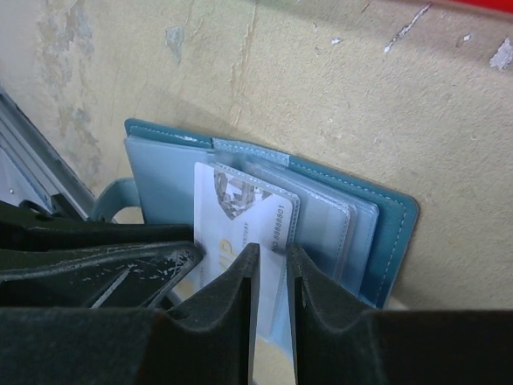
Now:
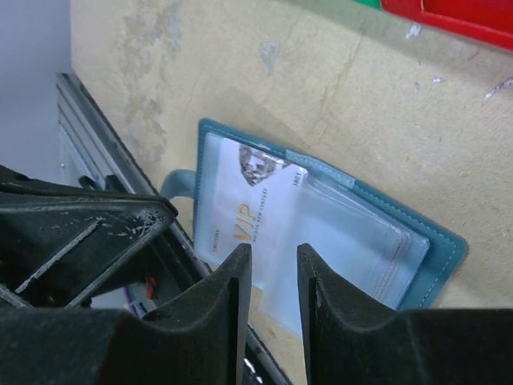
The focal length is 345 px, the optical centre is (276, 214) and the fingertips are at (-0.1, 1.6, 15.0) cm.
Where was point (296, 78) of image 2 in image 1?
[204, 62]
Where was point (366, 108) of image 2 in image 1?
[274, 83]
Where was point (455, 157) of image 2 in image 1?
[367, 123]
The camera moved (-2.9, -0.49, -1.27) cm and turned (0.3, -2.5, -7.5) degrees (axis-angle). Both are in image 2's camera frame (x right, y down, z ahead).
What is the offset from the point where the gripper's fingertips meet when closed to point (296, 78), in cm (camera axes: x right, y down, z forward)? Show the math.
In image 1: (204, 62)
Lens distortion: small
Corrected for the turn = (204, 62) rotated by (-0.3, 2.5, 7.5) degrees = (240, 58)
Disparity in x = 240 - 296 = -56 px
Pixels from centre = 240 - 276 = -36 px
Depth = (focal length · move right - pixels from centre · move ahead) / disparity = (345 · (-2.9) - (-36) · (-1.27)) / (-56) = (-1000.5 - 45.72) / (-56) = -1046.22 / (-56) = 18.7 cm
Right of the camera = (x - centre x) · depth / focal length = (296 - 276) · 18.7 / 345 = 1.1 cm
Down from the camera = (y - centre y) · depth / focal length = (78 - 214) · 18.7 / 345 = -7.4 cm
From the fingertips = (right, down, depth) - fingertips = (1.1, -7.4, 18.7) - (-0.1, 1.6, 15.0) = (1.2, -9.0, 3.7) cm
Between the fingers? no
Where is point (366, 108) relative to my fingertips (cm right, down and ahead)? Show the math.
In image 1: (274, 83)
Lens distortion: small
Corrected for the turn = (274, 83) rotated by (-0.3, 2.5, 7.5) degrees = (306, 87)
Disparity in x = 306 - 366 = -60 px
Pixels from centre = 306 - 276 = 30 px
Depth = (focal length · move right - pixels from centre · move ahead) / disparity = (345 · (-2.9) - 30 · (-1.27)) / (-60) = (-1000.5 - (-38.1)) / (-60) = -962.4 / (-60) = 16.0 cm
Right of the camera = (x - centre x) · depth / focal length = (366 - 276) · 16.0 / 345 = 4.2 cm
Down from the camera = (y - centre y) · depth / focal length = (108 - 214) · 16.0 / 345 = -4.9 cm
From the fingertips = (right, down, depth) - fingertips = (4.2, -4.9, 16.0) - (-0.1, 1.6, 15.0) = (4.3, -6.5, 1.0) cm
Between the fingers? no
